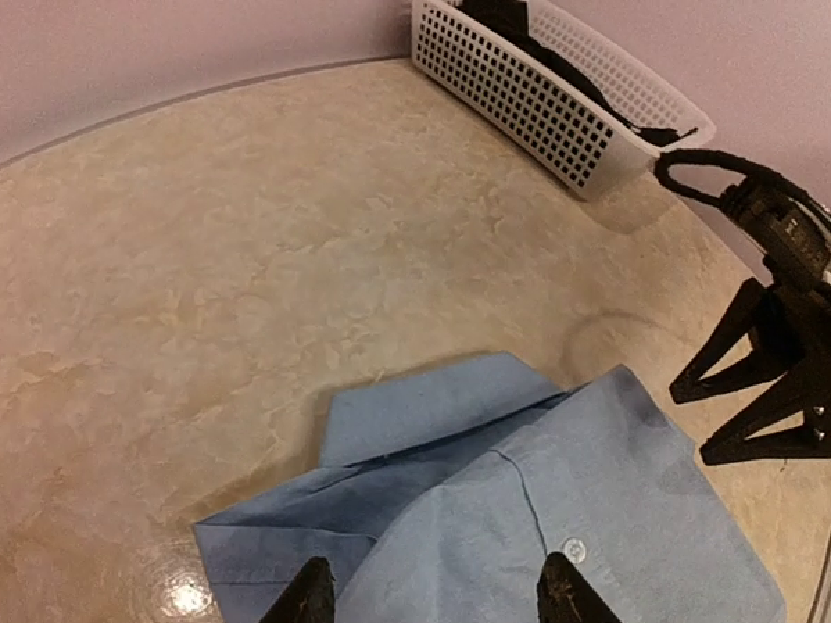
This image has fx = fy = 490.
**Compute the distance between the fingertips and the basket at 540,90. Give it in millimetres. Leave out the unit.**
426

